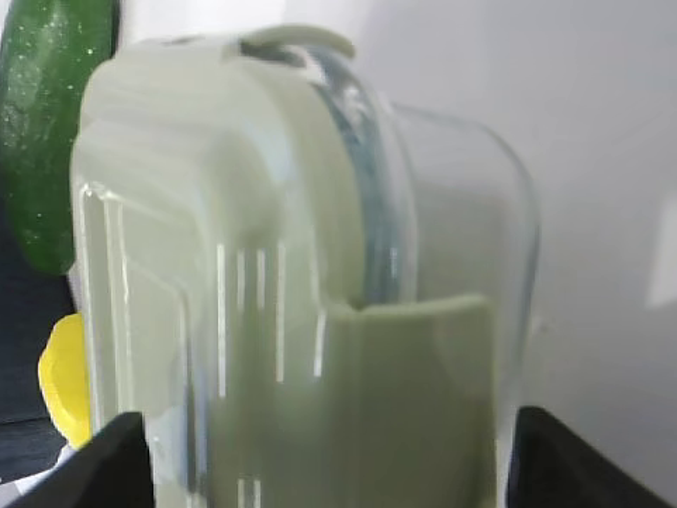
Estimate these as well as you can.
Gripper-view vertical move to the cucumber:
up
the cucumber lateral offset from the gripper axis:
10.1 cm left
forward distance from fingertips along the gripper's axis to the cucumber:
19.3 cm
